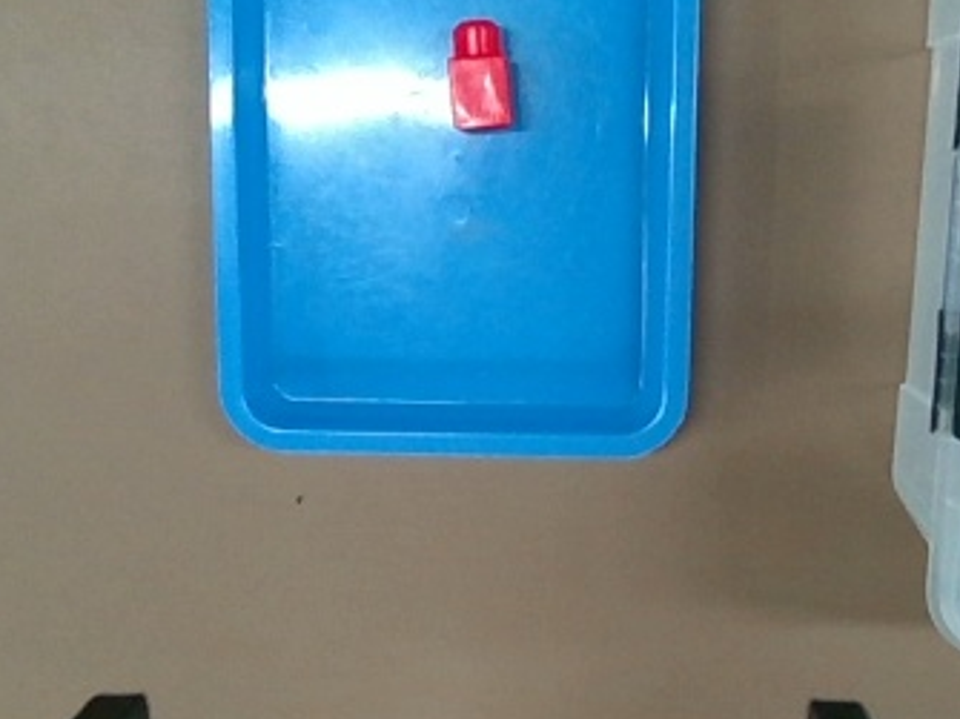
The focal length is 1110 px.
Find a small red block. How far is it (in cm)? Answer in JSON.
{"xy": [477, 81], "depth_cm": 59.3}
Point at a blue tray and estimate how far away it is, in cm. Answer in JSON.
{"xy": [454, 307], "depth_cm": 64.6}
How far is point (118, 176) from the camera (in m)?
0.638
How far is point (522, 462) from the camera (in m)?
0.658
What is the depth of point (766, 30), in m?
0.619
